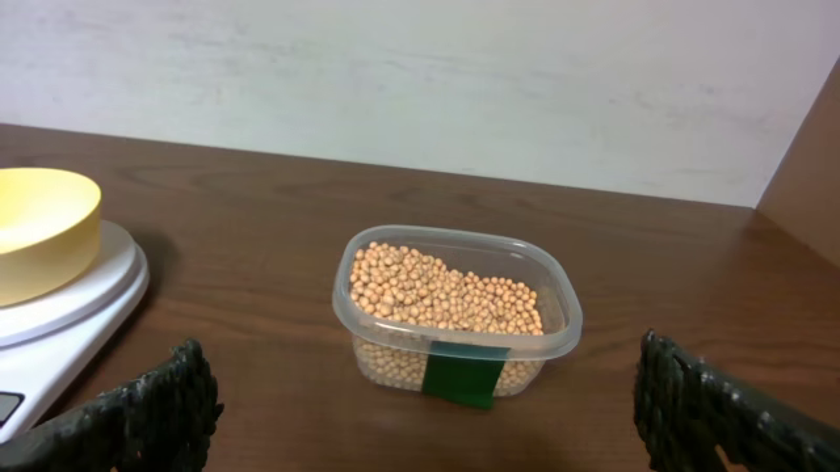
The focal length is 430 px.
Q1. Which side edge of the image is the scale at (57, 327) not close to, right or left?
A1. right

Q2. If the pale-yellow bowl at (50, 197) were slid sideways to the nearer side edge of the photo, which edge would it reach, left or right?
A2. left

